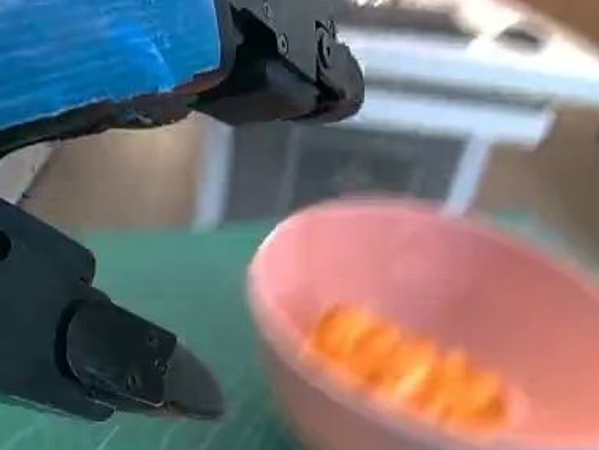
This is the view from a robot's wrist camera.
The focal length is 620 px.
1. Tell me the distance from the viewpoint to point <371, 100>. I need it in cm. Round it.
about 103 cm
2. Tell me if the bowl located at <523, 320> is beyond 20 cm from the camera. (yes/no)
yes
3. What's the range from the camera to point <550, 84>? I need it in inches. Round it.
about 40 in
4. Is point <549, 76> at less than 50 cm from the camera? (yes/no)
no
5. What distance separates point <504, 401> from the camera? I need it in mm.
about 324 mm
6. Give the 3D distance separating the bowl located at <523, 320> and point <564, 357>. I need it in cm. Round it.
about 3 cm
